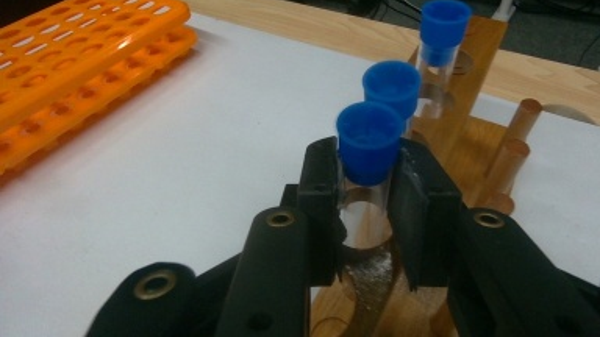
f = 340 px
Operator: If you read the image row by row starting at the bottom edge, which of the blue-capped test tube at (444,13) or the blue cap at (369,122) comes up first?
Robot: the blue cap
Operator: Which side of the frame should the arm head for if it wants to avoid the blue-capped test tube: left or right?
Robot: left
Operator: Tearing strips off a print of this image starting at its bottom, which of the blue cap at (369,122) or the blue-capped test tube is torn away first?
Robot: the blue cap
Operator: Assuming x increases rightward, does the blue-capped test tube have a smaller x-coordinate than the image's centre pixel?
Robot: no
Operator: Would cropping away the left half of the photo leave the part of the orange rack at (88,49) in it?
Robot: no
